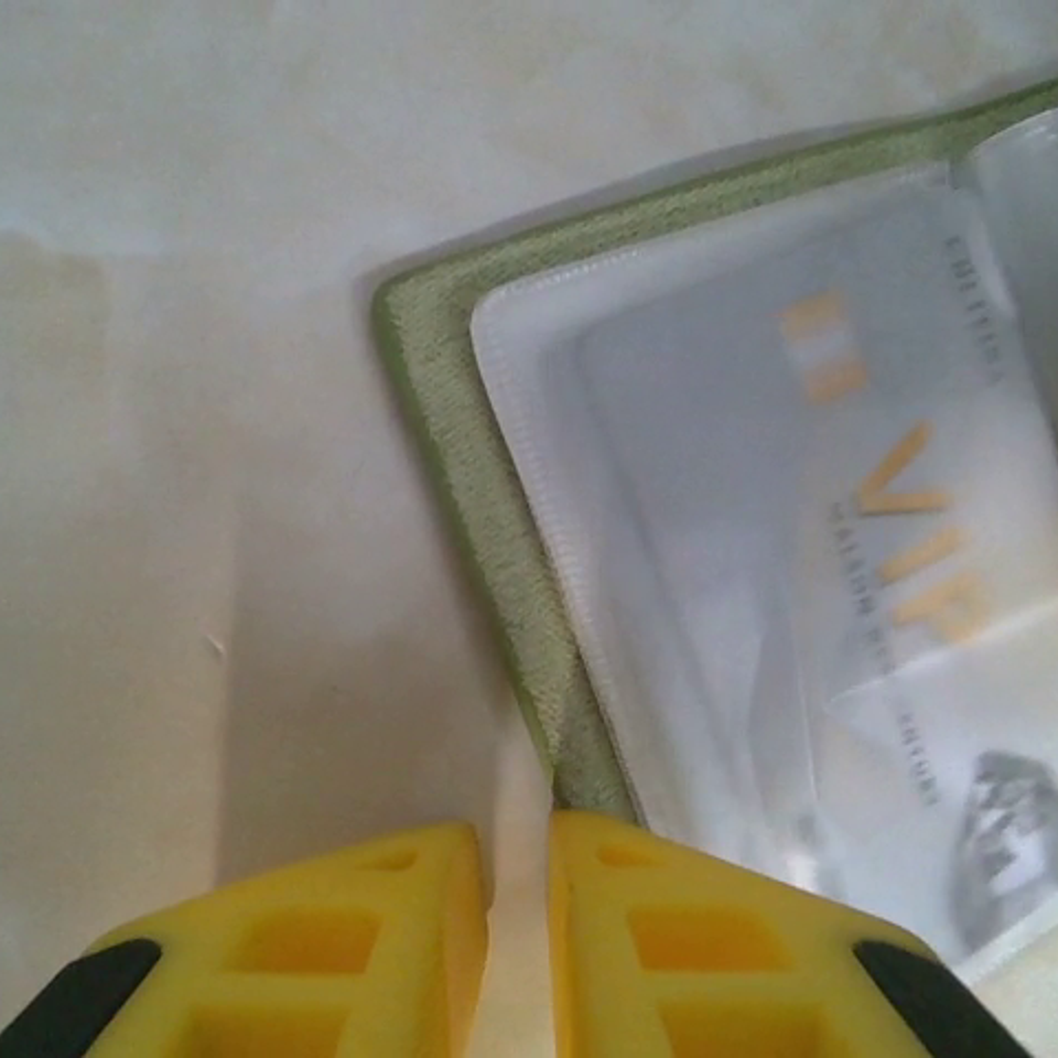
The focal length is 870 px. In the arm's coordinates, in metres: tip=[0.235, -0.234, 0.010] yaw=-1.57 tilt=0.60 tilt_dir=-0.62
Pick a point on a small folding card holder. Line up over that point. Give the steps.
Small folding card holder: pixel (468, 530)
Going straight down, the gripper lands at: (506, 852)
Gap right in the picture ≈ -0.005 m
Gap up in the picture ≈ 0.035 m
Picture right, in the arm's axes = (cos(yaw), sin(yaw)) = (cos(-1.57), sin(-1.57)) = (0.001, -1.000)
Picture up, in the arm's axes = (-sin(yaw), cos(yaw)) = (1.000, 0.001)
Move = gap right × picture right + gap up × picture up = -0.005 × (0.001, -1.000) + 0.035 × (1.000, 0.001) = (0.035, 0.005) m
Target = tip + move = (0.235, -0.234) + (0.035, 0.005) = (0.270, -0.229) m
Length of the move = √(0.035² + 0.005²) = 0.035 m
Lined up already (within 0.02 m)? 0.035 ≥ 0.02, so no
